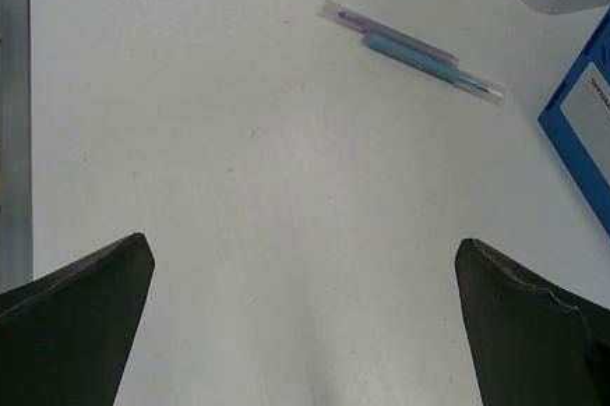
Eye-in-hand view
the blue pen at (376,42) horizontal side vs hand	right
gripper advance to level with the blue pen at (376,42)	0.283 m
